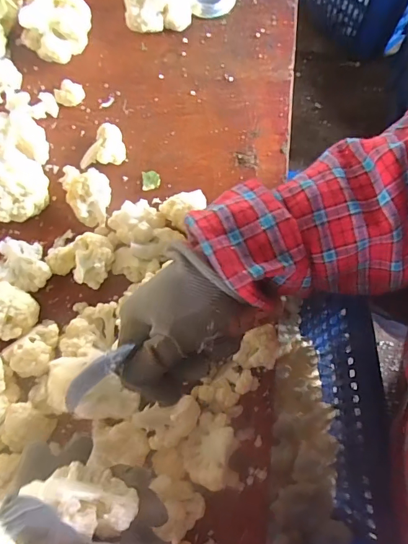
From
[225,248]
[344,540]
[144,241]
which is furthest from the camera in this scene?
[344,540]

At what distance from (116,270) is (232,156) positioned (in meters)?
0.17

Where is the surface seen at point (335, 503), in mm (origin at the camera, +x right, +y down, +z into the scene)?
(192, 337, 566)

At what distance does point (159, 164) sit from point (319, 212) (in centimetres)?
23.4

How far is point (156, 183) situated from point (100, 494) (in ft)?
1.02

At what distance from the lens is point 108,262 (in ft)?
1.35

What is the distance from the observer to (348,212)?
27.5 cm

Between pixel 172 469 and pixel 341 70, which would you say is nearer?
pixel 172 469

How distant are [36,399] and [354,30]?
1066 millimetres

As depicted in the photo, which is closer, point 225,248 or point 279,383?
point 225,248

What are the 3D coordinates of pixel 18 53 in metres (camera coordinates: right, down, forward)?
(-0.213, -0.250, 0.515)

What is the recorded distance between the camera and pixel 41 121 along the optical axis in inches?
18.92

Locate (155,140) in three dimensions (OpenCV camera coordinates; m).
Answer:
(-0.053, -0.142, 0.472)

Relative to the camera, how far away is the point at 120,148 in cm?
45.9

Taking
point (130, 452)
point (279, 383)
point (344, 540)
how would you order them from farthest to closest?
point (279, 383) → point (344, 540) → point (130, 452)

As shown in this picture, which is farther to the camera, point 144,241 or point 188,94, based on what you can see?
point 188,94

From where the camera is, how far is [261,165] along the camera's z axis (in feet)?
1.51

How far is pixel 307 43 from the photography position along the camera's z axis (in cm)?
103.2

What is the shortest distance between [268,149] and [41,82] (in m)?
0.27

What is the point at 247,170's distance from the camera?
18.04 inches

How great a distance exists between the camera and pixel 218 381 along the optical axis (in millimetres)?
365

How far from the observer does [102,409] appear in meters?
0.31

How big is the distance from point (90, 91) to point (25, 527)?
440 mm
